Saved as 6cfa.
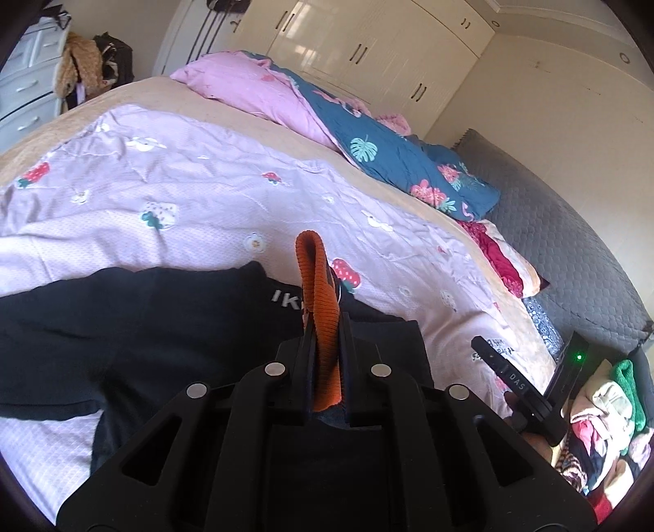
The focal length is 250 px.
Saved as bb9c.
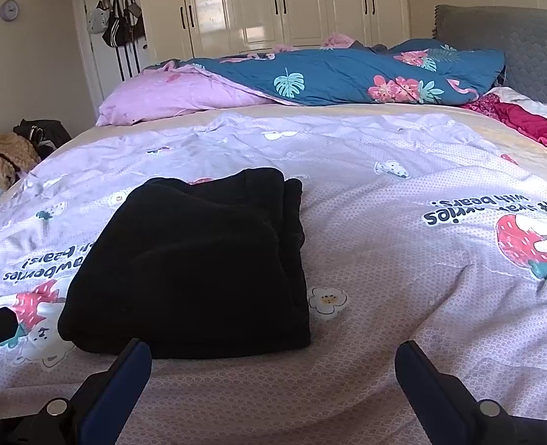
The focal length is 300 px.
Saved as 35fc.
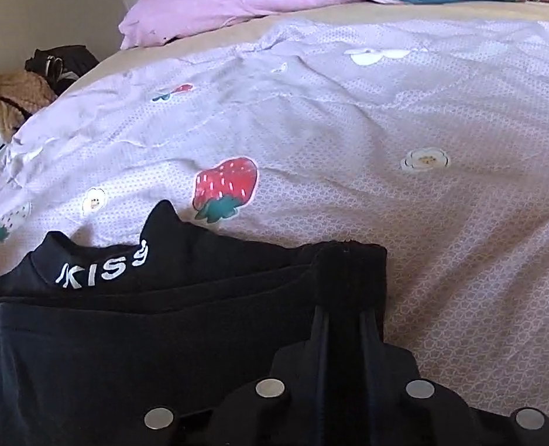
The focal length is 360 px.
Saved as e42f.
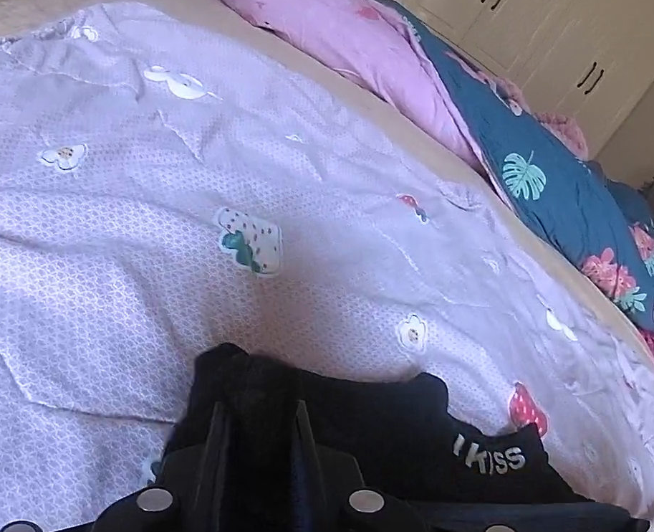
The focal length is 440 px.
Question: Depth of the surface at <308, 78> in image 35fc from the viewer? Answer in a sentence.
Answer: The distance from the camera to the surface at <308, 78> in image 35fc is 38 centimetres.

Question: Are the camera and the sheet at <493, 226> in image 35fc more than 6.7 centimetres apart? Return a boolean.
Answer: true

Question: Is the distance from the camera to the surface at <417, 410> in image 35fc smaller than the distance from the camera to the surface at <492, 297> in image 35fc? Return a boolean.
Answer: true

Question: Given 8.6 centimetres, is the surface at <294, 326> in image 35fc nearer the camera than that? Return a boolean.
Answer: false

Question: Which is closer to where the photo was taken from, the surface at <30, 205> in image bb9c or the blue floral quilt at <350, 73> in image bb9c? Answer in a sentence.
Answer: Of the surface at <30, 205> in image bb9c and the blue floral quilt at <350, 73> in image bb9c, the camera is closer to the surface at <30, 205> in image bb9c.

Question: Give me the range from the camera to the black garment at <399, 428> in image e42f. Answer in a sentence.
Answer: Along the camera's viewing axis, the black garment at <399, 428> in image e42f is 25 centimetres out.

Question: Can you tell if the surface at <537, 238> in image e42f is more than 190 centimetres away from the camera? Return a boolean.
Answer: false

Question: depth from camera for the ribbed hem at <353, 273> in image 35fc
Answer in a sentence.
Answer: The camera's distance to the ribbed hem at <353, 273> in image 35fc comes out to 16 centimetres.

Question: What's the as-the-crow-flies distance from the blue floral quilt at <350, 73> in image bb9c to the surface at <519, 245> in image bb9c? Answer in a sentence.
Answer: Between the blue floral quilt at <350, 73> in image bb9c and the surface at <519, 245> in image bb9c, the distance is 86 centimetres.

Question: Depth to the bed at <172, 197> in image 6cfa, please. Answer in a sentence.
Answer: The bed at <172, 197> in image 6cfa appears at a camera distance of 32 centimetres.

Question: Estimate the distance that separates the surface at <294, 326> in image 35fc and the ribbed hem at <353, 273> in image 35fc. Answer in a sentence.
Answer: From the surface at <294, 326> in image 35fc to the ribbed hem at <353, 273> in image 35fc it is 4 centimetres.

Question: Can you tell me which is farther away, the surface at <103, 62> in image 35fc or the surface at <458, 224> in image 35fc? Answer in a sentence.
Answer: Of the surface at <103, 62> in image 35fc and the surface at <458, 224> in image 35fc, the one sitting further away is the surface at <103, 62> in image 35fc.

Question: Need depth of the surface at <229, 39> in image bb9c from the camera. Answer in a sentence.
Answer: The camera sees the surface at <229, 39> in image bb9c at a depth of 231 centimetres.

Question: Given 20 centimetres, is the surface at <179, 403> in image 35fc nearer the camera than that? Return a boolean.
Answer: true

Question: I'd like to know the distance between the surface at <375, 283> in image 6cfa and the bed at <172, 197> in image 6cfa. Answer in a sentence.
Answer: The surface at <375, 283> in image 6cfa and the bed at <172, 197> in image 6cfa are 37 centimetres apart.

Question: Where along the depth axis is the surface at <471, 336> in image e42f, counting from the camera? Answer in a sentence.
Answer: From the lens, the surface at <471, 336> in image e42f is about 40 centimetres away.

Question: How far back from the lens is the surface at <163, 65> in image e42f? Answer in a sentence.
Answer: The camera sees the surface at <163, 65> in image e42f at a depth of 42 centimetres.

